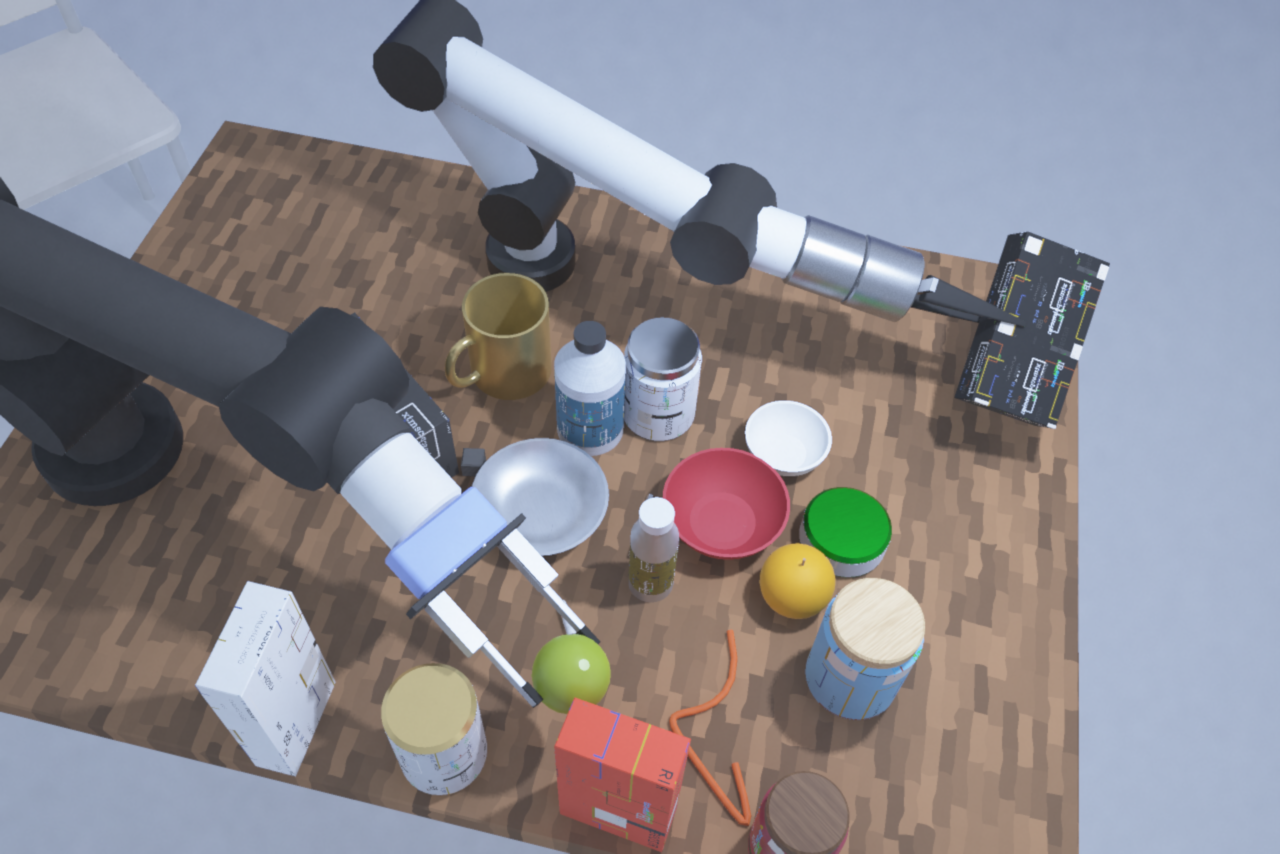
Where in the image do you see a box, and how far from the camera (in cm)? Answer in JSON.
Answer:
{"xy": [619, 773], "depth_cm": 79.1}

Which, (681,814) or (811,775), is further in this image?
(681,814)

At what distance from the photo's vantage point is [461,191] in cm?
135.3

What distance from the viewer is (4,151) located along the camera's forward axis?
2066 mm

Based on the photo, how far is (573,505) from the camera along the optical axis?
1098 mm

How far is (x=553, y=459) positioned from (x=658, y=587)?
0.182m

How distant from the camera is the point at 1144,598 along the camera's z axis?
6.969 feet

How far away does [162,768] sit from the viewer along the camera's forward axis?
187.6 centimetres

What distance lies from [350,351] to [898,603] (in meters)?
0.489

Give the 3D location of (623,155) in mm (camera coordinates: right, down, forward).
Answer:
(-15, -253, 1034)

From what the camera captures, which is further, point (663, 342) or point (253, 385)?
point (663, 342)

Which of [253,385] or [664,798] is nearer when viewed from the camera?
[664,798]

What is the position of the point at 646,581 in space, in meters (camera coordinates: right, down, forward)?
(0.006, 0.140, 1.011)

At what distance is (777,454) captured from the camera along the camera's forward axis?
114.1cm

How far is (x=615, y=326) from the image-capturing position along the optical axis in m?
1.238

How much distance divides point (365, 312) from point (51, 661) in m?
0.471

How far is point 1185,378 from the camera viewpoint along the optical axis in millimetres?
2440

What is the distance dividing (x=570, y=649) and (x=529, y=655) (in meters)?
0.150
